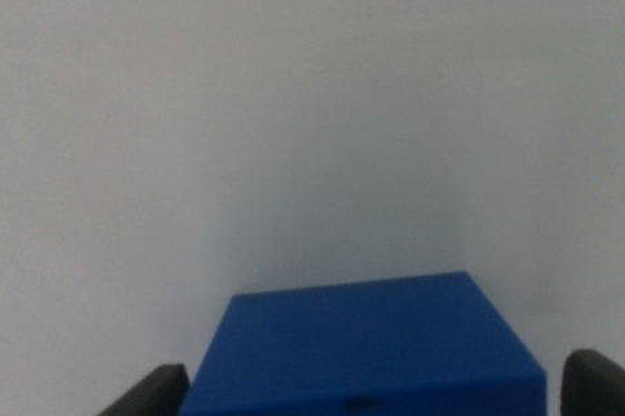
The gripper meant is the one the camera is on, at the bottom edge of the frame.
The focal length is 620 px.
does the blue cube at (364,378) fall within 1 cm of gripper tips
Return a boolean. Answer: false
